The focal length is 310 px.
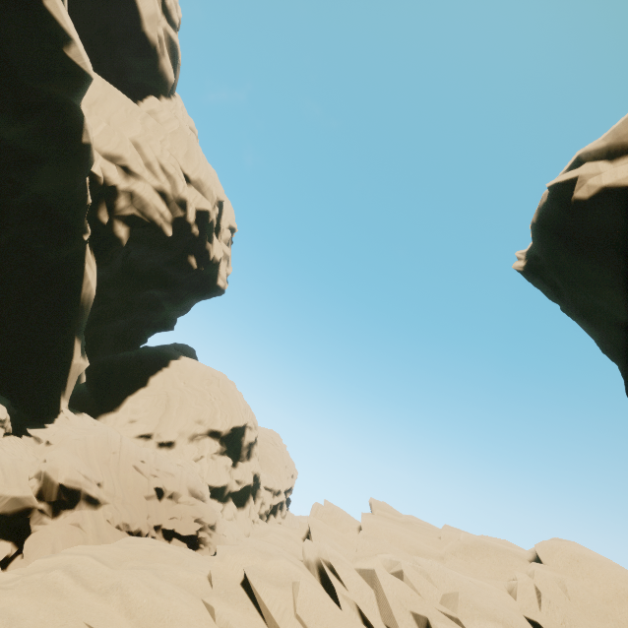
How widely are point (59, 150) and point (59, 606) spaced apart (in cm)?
1921

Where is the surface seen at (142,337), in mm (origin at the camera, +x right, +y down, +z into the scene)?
(-20762, 2779, 37897)

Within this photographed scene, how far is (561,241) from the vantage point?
1325 centimetres

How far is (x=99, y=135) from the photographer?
21.7m

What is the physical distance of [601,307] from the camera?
1325cm

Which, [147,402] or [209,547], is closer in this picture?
[209,547]

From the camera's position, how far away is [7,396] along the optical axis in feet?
54.0

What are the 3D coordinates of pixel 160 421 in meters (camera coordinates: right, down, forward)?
(-13.13, 9.20, 26.88)

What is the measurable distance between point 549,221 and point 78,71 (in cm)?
2291

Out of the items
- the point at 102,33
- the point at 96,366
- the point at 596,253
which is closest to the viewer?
the point at 596,253

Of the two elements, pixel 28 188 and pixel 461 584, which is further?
pixel 28 188

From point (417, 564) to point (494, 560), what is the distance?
2505 mm

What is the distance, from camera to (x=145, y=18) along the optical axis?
31.6m

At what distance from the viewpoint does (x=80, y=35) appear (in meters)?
26.1

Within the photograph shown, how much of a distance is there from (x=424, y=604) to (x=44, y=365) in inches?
885

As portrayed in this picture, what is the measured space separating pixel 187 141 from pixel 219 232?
41.8 feet

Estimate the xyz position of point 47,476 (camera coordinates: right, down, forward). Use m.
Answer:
(-10.01, 6.11, 11.79)

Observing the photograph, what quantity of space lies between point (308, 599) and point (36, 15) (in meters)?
22.0

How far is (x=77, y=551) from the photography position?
6725 millimetres

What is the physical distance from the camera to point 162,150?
27.8m

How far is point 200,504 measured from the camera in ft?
70.8

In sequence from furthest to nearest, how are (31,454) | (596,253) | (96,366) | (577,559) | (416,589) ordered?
(96,366) > (31,454) > (596,253) > (577,559) > (416,589)

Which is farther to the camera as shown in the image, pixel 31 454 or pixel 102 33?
pixel 102 33
